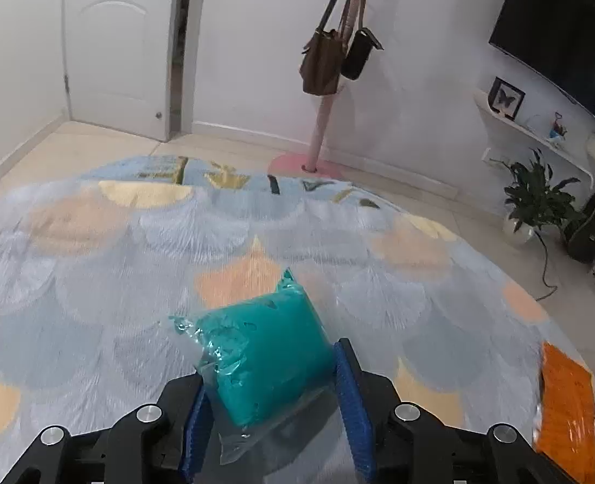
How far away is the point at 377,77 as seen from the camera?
134.9cm

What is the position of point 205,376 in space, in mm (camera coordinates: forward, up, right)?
(93, -40, -28)

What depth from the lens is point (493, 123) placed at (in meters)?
1.388

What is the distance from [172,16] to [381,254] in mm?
1463

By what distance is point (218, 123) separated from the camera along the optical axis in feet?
5.173

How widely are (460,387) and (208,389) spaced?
12.5 centimetres

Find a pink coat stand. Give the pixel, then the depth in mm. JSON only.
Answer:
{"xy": [318, 131], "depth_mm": 1352}

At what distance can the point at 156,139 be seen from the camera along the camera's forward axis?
60.45 inches

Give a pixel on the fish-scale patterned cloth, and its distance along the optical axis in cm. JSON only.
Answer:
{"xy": [64, 288], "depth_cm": 12.5}

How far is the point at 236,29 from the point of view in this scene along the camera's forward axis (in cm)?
123.3

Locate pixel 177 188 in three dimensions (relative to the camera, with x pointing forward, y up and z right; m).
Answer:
(0.185, 0.032, -0.069)

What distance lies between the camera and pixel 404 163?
5.346 ft

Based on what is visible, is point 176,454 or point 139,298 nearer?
point 176,454

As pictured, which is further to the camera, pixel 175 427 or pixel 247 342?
pixel 247 342

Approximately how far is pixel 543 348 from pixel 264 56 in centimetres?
148.4

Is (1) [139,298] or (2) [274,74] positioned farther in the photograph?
(2) [274,74]

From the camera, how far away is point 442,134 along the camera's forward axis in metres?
1.488

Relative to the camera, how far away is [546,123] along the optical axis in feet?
4.289

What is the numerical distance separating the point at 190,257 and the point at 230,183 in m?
0.067
